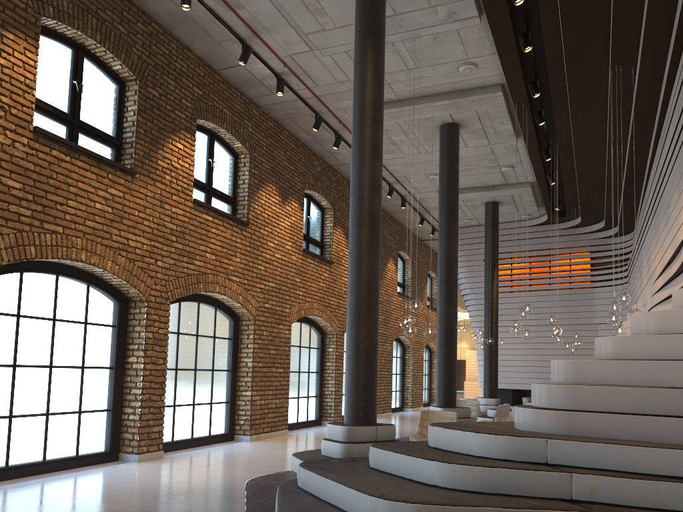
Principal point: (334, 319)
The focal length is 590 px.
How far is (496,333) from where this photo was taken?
15647mm

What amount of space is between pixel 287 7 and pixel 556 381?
19.8ft

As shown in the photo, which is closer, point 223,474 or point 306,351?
point 223,474

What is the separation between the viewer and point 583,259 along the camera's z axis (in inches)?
741

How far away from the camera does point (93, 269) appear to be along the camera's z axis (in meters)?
7.40

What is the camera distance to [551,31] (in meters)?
7.92

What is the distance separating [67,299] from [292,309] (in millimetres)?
5336

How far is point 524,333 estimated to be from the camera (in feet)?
32.2

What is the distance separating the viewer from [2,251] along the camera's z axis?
6.09m

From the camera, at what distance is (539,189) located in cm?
1463

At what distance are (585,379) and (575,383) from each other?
78mm

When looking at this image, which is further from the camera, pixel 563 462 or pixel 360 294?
pixel 360 294

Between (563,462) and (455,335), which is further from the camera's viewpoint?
(455,335)

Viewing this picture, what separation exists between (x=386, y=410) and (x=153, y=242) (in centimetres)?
1091

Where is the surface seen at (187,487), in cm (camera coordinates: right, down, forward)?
(-160, 182, 639)

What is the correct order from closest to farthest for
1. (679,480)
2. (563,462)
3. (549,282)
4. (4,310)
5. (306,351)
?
1. (679,480)
2. (563,462)
3. (4,310)
4. (306,351)
5. (549,282)

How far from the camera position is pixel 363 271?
21.9ft

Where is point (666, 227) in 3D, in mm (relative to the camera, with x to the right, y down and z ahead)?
(4452, -1242, 7886)

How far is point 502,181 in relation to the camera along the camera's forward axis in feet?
48.1

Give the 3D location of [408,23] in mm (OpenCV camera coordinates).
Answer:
(995, -3998, 7923)

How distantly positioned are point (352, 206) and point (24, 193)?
359 centimetres

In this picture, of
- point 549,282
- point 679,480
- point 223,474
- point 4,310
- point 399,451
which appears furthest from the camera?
point 549,282

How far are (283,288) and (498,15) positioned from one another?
6.15 m
